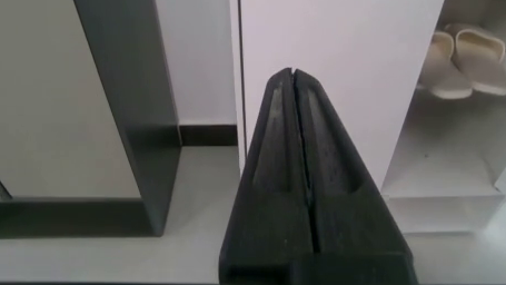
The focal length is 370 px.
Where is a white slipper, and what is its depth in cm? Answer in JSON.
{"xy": [478, 57], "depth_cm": 63.6}
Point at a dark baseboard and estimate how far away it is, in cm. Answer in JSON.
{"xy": [199, 135], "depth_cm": 94.4}
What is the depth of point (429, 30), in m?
0.461
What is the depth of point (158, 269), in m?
0.733
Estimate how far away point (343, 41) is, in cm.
46.7
